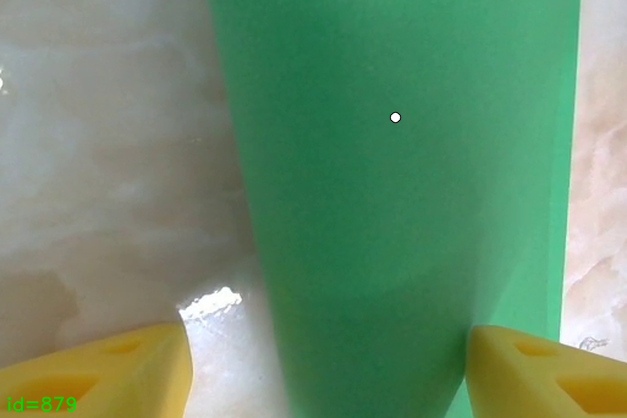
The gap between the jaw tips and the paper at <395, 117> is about 4.6 centimeters.
